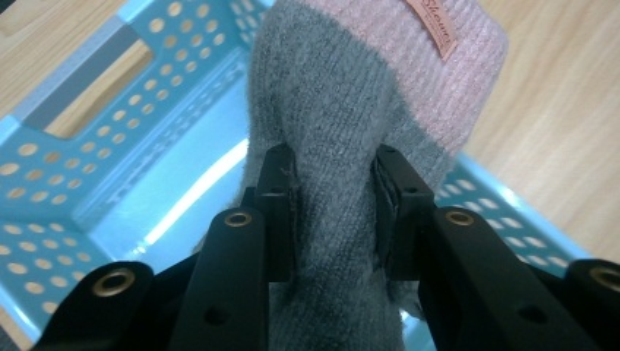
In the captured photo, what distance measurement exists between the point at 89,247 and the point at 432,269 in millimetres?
252

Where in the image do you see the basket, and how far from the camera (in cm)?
(110, 146), 23.0 cm

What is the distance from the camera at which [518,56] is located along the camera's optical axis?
0.842ft

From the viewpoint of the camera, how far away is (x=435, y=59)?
0.407 ft

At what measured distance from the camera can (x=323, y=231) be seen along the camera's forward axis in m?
0.095

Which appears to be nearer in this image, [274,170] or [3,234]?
[274,170]

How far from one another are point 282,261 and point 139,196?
8.10 inches

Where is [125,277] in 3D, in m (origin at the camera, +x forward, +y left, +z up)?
(0.062, 0.036, -0.020)

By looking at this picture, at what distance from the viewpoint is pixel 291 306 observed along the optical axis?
0.096m

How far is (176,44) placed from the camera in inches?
8.52

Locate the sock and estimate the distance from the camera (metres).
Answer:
(351, 132), 0.100 metres

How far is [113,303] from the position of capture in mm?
55

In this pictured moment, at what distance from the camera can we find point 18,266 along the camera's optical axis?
0.177 meters

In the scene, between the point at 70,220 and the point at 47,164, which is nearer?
the point at 47,164

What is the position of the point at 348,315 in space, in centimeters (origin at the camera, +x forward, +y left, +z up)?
(9.5, -1.2, -4.2)

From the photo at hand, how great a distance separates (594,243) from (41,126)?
37.5 centimetres

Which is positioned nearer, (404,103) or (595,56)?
(404,103)

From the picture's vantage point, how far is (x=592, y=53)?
0.835 feet

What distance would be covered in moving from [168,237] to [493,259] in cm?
23.2
